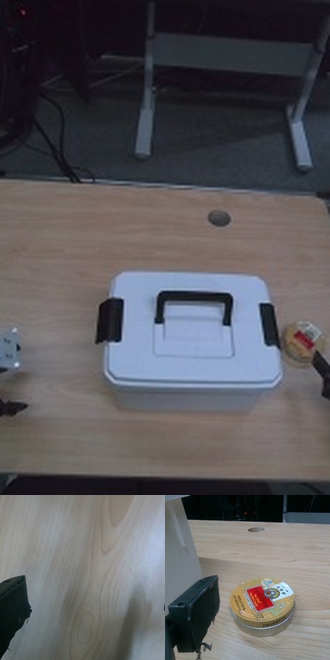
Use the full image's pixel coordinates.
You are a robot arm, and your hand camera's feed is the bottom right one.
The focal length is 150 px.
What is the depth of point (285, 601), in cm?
15.6
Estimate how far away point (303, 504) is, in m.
1.612
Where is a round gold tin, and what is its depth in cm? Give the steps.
Position in the image: (262, 606)
Opposite edges: (230, 606), (294, 606)
Apparent span = 294 − 230 = 64 px
Actual span ≈ 6.6 cm
Distance = focal length × actual span / apparent span = 150 × 6.6 / 64 = 15.5 cm
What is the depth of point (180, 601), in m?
0.066
